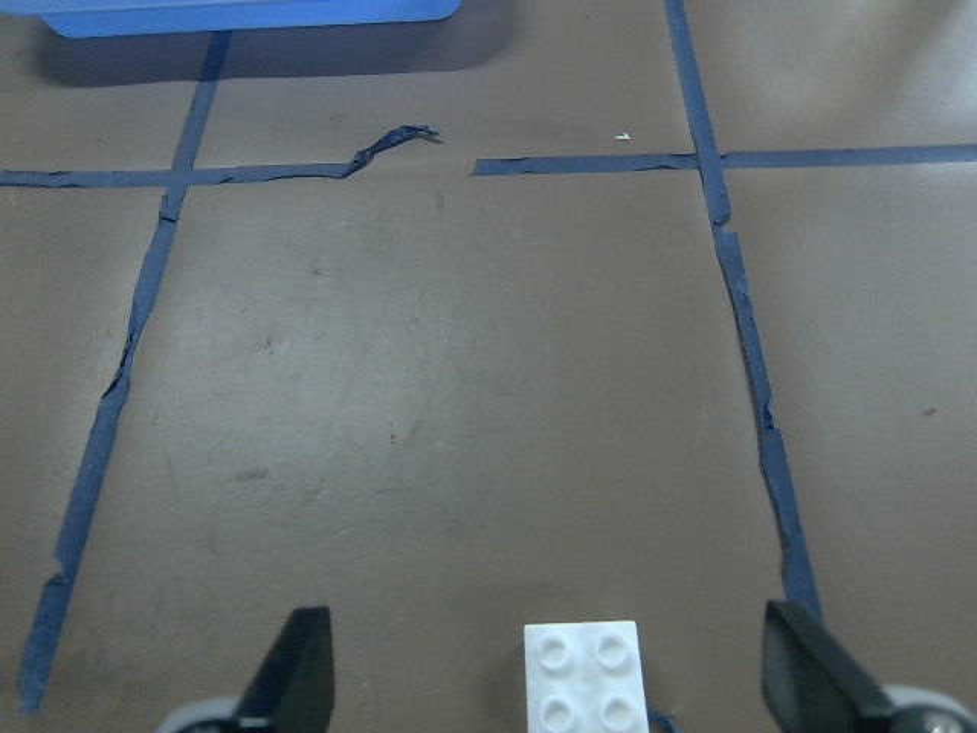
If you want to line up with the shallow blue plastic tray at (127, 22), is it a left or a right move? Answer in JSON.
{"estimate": "left"}
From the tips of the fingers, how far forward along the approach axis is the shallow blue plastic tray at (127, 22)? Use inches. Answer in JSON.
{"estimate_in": 8}
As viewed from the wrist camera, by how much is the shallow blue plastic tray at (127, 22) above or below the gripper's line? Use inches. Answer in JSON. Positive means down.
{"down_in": -8}
